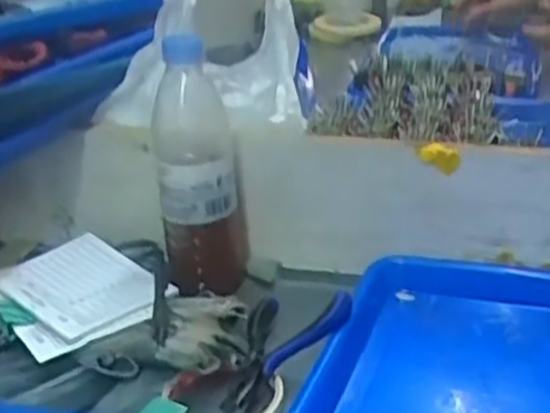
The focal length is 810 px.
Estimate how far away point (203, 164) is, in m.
0.630
